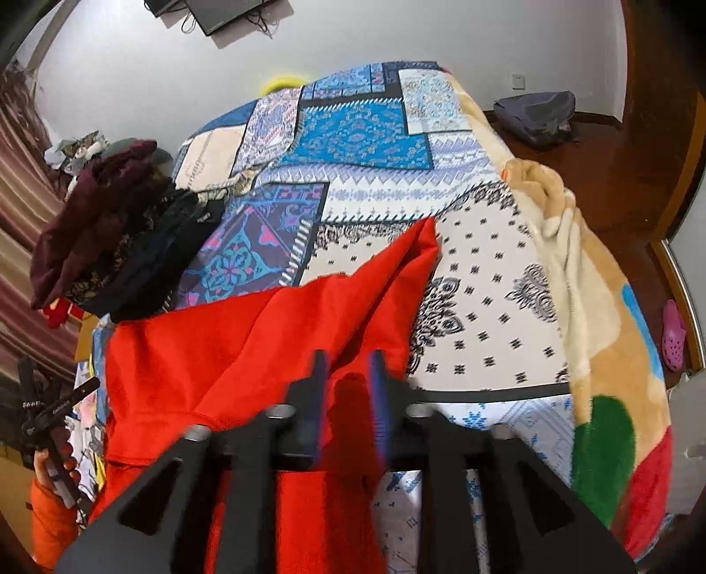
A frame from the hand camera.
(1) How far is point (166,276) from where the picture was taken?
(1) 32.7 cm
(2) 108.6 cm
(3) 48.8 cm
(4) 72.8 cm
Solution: 1
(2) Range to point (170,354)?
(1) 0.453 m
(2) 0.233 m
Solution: 2
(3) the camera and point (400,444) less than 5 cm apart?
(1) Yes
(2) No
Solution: 2
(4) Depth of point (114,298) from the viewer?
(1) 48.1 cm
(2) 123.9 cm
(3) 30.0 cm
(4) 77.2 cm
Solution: 3
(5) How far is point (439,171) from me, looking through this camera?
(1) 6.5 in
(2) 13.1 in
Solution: 2
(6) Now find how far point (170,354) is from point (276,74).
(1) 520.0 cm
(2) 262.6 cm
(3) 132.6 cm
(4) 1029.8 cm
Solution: 3
